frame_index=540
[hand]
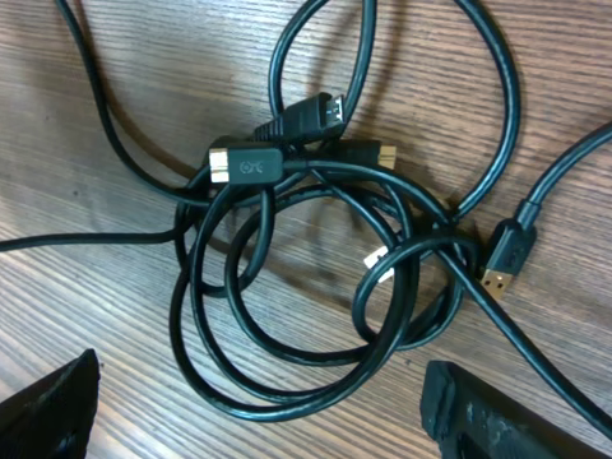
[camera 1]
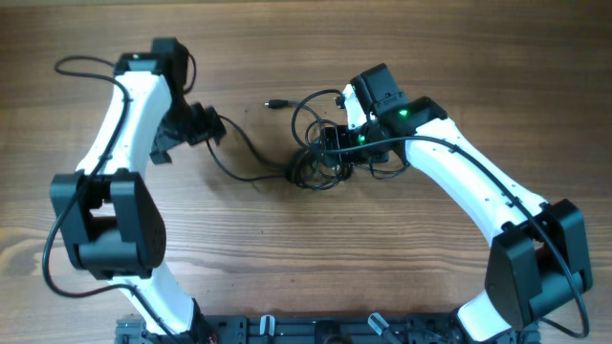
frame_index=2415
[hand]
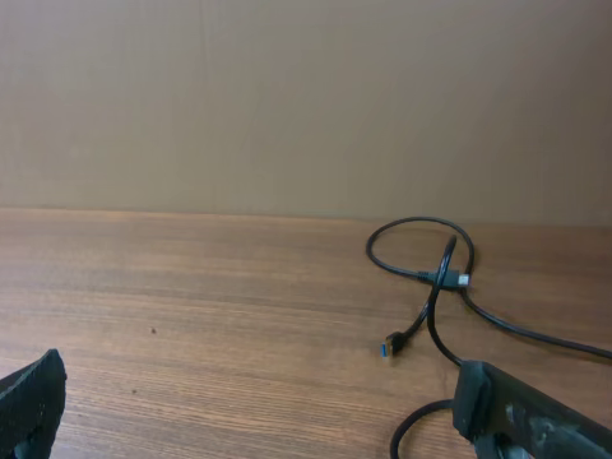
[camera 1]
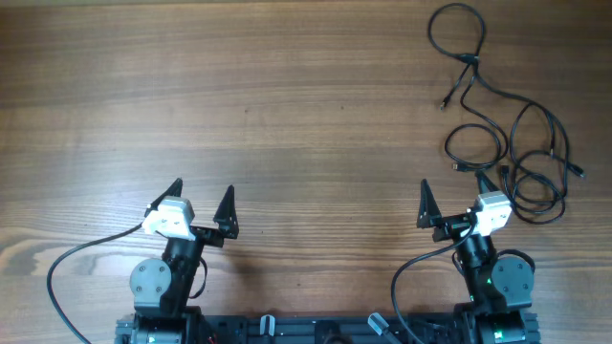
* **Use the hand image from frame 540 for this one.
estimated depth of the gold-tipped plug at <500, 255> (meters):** 0.162
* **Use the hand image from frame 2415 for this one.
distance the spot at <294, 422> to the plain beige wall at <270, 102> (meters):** 0.419
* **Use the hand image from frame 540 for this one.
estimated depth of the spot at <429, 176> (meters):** 0.175
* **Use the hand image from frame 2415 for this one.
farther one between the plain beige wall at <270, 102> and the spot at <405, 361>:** plain beige wall at <270, 102>
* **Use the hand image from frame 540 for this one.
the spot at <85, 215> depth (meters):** 0.247
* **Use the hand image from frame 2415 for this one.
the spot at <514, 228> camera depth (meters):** 0.603
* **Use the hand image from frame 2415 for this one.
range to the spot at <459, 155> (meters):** 0.583
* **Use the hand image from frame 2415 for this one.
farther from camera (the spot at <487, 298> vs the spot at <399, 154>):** spot at <399, 154>
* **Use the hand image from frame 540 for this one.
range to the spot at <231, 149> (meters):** 0.146
